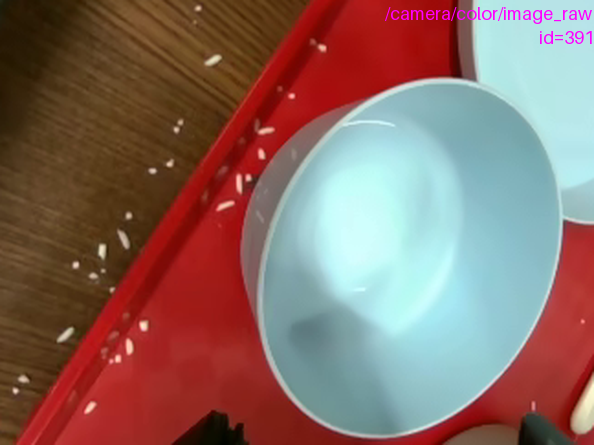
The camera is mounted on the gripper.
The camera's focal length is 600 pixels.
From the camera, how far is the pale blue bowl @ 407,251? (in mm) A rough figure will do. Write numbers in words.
Two hundred forty-three millimetres.
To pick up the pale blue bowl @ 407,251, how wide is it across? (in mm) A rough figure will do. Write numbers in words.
One hundred fifteen millimetres.
